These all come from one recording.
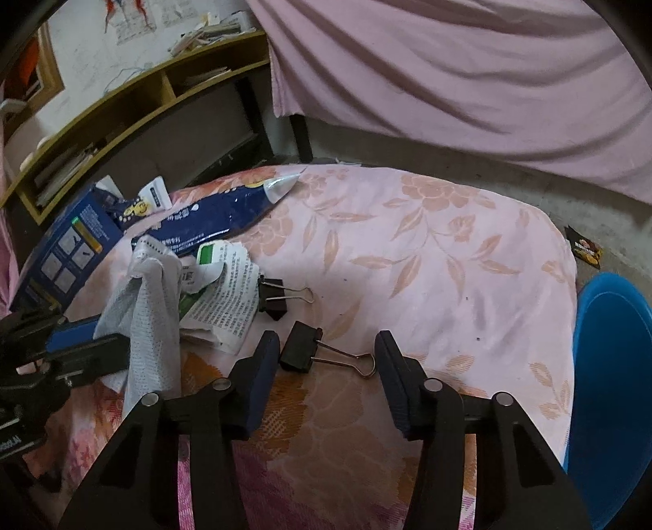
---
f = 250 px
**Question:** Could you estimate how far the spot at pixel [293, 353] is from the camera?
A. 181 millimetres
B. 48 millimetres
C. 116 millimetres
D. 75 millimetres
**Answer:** C.

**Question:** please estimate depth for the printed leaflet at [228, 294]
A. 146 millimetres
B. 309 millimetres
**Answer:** A.

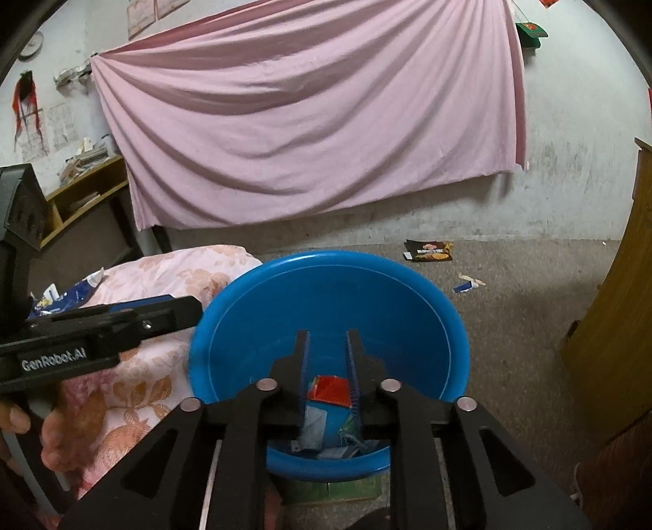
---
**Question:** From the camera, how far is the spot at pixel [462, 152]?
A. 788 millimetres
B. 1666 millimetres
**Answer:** A.

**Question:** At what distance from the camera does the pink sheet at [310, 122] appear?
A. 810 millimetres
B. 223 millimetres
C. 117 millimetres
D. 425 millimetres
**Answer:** A.

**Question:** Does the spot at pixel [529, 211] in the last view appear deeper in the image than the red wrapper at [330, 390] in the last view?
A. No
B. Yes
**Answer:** B.

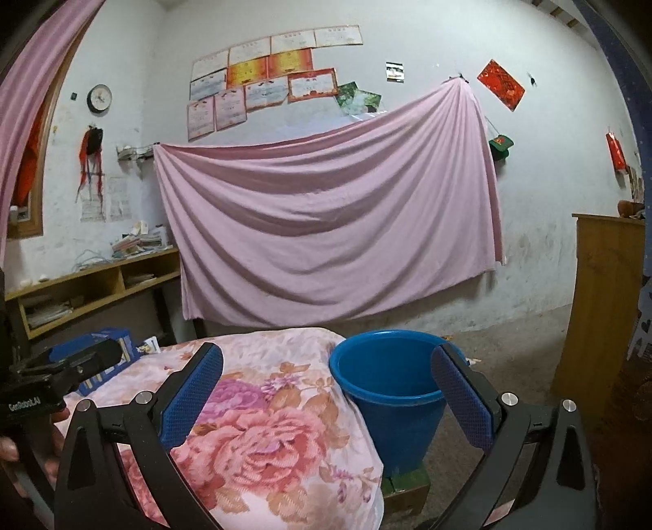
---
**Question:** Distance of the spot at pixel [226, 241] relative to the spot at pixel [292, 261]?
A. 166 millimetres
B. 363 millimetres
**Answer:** B.

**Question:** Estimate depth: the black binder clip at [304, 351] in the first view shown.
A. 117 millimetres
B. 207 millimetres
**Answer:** A.

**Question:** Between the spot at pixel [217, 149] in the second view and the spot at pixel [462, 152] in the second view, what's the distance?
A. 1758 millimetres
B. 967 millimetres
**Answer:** B.

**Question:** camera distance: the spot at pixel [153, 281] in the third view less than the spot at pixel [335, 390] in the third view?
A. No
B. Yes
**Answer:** A.

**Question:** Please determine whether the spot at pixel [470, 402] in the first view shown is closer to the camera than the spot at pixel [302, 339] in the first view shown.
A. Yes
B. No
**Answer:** A.

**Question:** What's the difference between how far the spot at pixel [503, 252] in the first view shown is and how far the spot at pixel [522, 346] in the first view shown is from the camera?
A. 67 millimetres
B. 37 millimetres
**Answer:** B.

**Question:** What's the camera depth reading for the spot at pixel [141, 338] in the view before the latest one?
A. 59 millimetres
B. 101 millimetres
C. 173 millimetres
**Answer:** B.

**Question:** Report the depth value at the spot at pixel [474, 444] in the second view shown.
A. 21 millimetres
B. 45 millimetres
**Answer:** B.

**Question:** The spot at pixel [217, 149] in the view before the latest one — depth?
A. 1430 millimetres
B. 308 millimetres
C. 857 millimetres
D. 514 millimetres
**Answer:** C.

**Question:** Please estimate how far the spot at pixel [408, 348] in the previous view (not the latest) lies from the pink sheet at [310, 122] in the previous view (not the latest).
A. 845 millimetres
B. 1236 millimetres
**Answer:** A.

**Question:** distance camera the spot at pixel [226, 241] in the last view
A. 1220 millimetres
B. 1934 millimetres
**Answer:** A.

